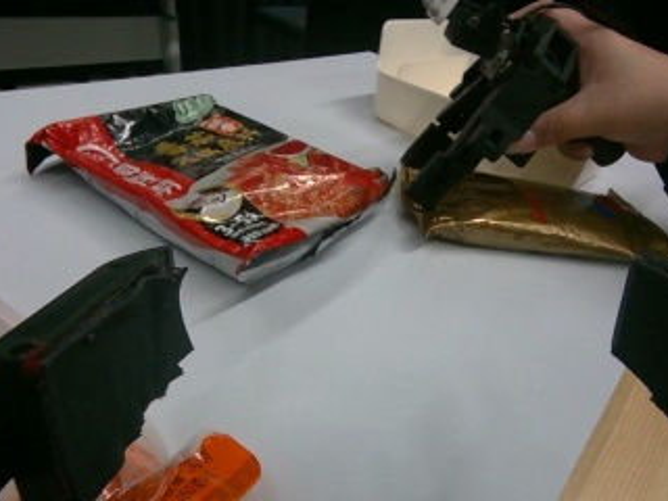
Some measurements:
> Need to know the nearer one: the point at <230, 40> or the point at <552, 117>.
The point at <552, 117>
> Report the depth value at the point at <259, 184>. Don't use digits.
Two hundred sixty-three millimetres
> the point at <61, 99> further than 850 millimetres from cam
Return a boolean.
False
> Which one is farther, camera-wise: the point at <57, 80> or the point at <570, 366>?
The point at <57, 80>
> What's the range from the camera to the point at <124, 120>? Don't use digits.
Three hundred twenty-eight millimetres
